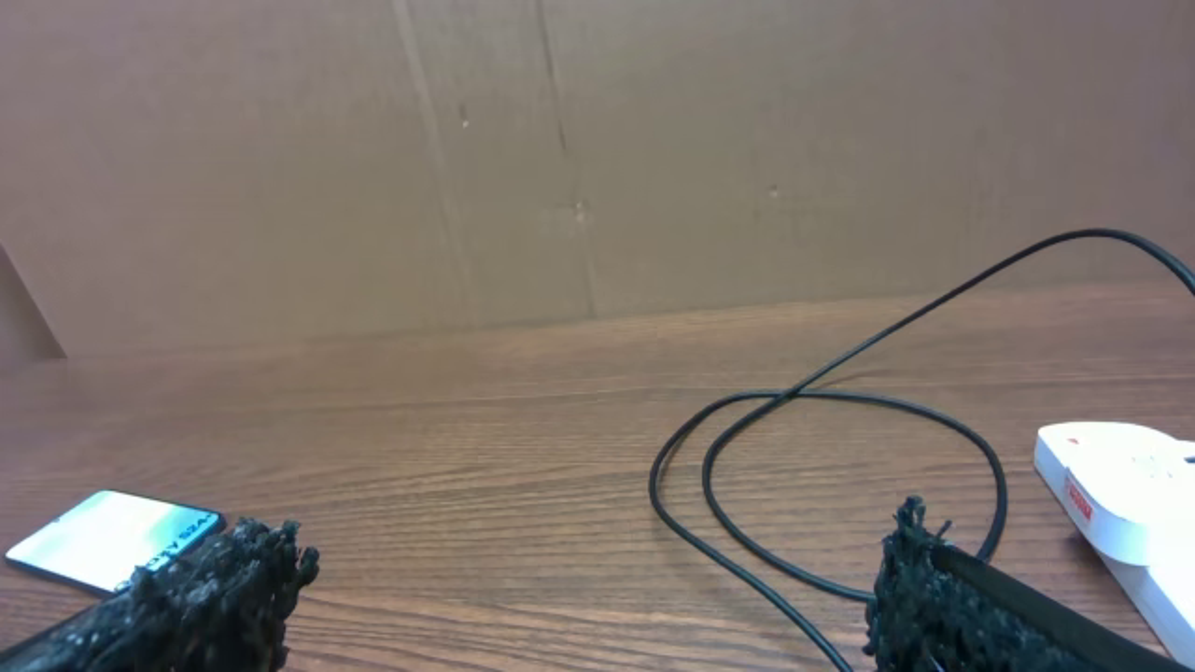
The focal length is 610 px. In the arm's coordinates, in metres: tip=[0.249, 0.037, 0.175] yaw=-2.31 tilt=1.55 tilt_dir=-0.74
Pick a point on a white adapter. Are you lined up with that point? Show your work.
White adapter: pixel (1113, 467)
Going straight down, the gripper lands: below the picture
Offset right in the picture ~ 0.217 m
Offset up in the picture ~ 0.153 m
Picture right, in the arm's axes = (cos(yaw), sin(yaw)) = (cos(-2.31), sin(-2.31)) = (-0.674, -0.739)
Picture up, in the arm's axes = (-sin(yaw), cos(yaw)) = (0.739, -0.674)
Move = offset right * picture right + offset up * picture up = 0.217 * (-0.674, -0.739) + 0.153 * (0.739, -0.674) = (-0.033, -0.263) m
Target = tip + move = (0.249, 0.037) + (-0.033, -0.263) = (0.216, -0.226) m
Distance to move = sqrt((-0.033)**2 + (-0.263)**2) = 0.265 m
Lined up (within 0.02 m)? 0.265 >= 0.02, so no
